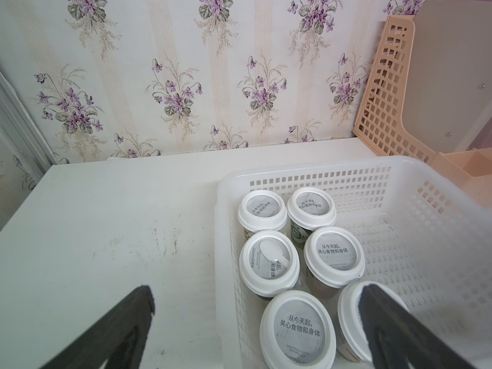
fingertip distance (the yogurt cup near 297,333)	5.9 inches
fingertip distance (the white perforated basket near 476,288)	14.0 inches
